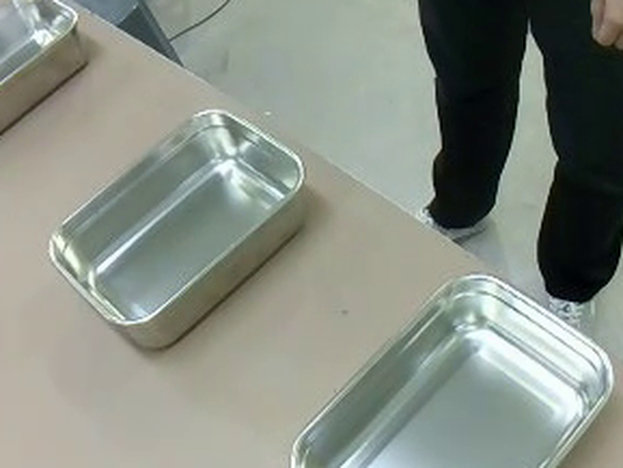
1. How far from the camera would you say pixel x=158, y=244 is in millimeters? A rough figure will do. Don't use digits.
six hundred twenty-three millimetres
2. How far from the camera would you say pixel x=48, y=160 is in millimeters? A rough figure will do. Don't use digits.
seven hundred nine millimetres
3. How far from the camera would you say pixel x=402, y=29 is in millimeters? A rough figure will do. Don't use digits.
two thousand one hundred eleven millimetres
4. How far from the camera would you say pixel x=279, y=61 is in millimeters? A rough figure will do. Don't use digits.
two thousand one hundred eighteen millimetres
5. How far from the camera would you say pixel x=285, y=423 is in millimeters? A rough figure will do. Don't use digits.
five hundred fourteen millimetres
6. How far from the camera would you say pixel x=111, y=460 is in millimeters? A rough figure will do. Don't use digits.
five hundred eighteen millimetres
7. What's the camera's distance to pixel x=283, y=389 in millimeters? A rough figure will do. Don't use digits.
five hundred thirty millimetres
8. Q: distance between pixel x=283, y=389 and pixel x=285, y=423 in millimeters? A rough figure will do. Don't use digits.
twenty-six millimetres
